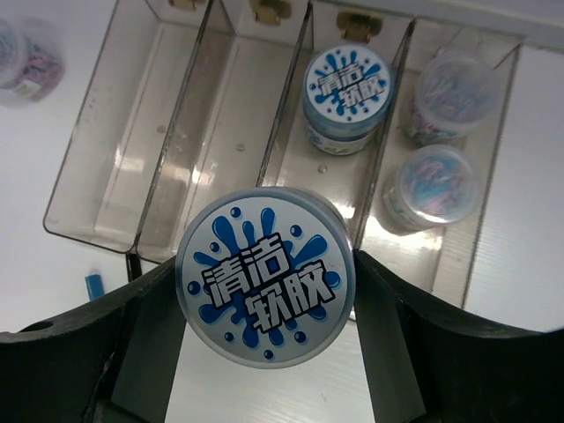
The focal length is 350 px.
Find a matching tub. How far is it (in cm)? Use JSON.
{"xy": [346, 84], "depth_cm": 24.3}
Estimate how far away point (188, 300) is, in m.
0.09
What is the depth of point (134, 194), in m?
0.32
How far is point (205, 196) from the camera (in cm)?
31.5
